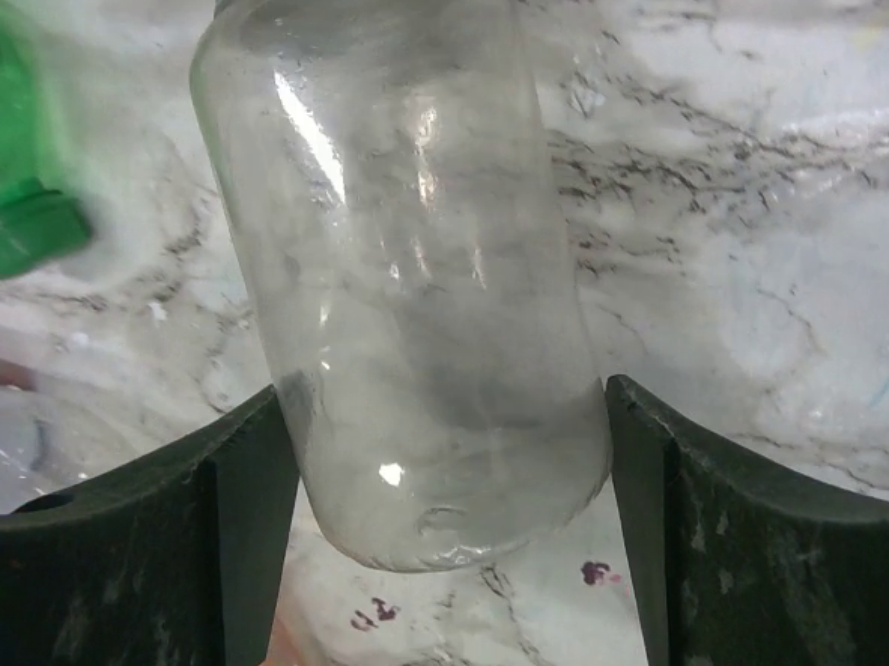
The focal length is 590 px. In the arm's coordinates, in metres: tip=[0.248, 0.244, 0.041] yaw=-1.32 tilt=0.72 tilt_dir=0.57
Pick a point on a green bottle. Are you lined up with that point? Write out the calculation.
Green bottle: at (45, 226)
Where the gripper would land if lowered straight down: (462, 391)
Offset right in the image ~ -0.139 m
Offset up in the image ~ 0.042 m
Image right, in the arm's axes = (cos(yaw), sin(yaw)) = (cos(-1.32), sin(-1.32)) = (0.248, -0.969)
Image up, in the arm's axes = (-sin(yaw), cos(yaw)) = (0.969, 0.248)
Move = offset right * image right + offset up * image up = -0.139 * (0.248, -0.969) + 0.042 * (0.969, 0.248) = (0.006, 0.145) m
Target = tip + move = (0.248, 0.244) + (0.006, 0.145) = (0.254, 0.389) m
Length of the move = sqrt(0.006**2 + 0.145**2) = 0.145 m
Lined up (within 0.02 m)? 0.145 >= 0.02, so no
